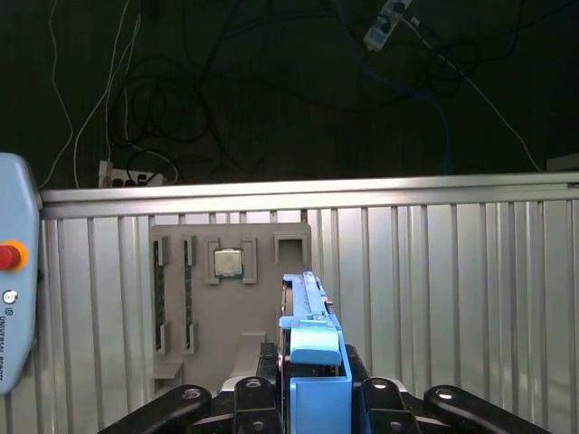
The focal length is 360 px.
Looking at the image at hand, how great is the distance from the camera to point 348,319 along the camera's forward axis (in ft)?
1.561

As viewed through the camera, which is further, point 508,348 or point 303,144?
point 303,144

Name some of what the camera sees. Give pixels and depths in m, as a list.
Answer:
- ribbed aluminium worktop (434, 289): 0.478 m
- teach pendant (14, 308): 0.429 m
- grey fixture tray (194, 311): 0.461 m
- disk (308, 311): 0.166 m
- red stop button (7, 257): 0.411 m
- processor chip (228, 261): 0.450 m

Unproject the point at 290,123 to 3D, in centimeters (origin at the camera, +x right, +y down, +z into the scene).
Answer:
(0.5, -35.9, 130.8)

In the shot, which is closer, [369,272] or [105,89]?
[369,272]

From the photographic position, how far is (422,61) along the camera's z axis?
1.308 meters

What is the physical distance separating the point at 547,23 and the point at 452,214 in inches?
52.29

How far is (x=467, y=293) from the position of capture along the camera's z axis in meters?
0.479

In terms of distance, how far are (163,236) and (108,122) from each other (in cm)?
106.5

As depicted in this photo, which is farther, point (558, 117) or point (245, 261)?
point (558, 117)

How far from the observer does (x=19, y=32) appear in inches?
51.14

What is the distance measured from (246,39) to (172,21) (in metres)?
0.279

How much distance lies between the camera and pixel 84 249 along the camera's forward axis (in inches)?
18.34

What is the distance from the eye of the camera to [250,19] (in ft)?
4.237

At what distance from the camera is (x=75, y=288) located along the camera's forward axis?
467mm

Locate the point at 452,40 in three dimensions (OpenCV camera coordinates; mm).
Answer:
(603, -670, 1306)

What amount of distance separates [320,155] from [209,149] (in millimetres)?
407

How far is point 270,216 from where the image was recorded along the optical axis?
470 mm
